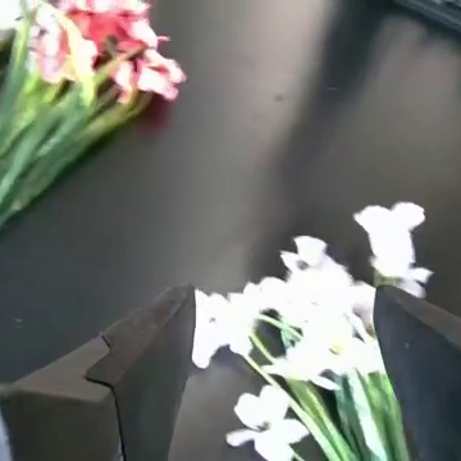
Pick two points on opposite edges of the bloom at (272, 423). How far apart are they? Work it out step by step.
Actual size ≈ 4.1 cm
Opposite edges: (234, 408), (304, 436)
Apparent size = sqrt((304 - 234)^2 + (436 - 408)^2) = 75 px
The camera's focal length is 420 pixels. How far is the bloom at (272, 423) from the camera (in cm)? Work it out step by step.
Depth = focal length * actual size / apparent size = 420 * 4.1 / 75 = 23.0 cm
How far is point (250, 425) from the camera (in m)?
0.218
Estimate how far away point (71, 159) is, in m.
0.254
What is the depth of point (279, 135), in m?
0.321
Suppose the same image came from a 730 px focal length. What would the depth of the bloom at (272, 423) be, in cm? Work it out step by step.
Depth = focal length * actual size / apparent size = 730 * 4.1 / 75 = 39.9 cm
